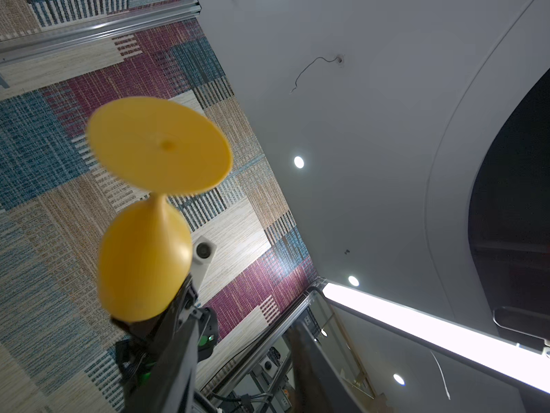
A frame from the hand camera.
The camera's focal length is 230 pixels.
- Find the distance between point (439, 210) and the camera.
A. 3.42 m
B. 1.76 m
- B
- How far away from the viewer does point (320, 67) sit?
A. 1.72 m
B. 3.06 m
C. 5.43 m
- A
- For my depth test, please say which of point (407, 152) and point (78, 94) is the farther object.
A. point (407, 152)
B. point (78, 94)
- A
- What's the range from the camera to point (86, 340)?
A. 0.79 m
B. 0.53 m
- B
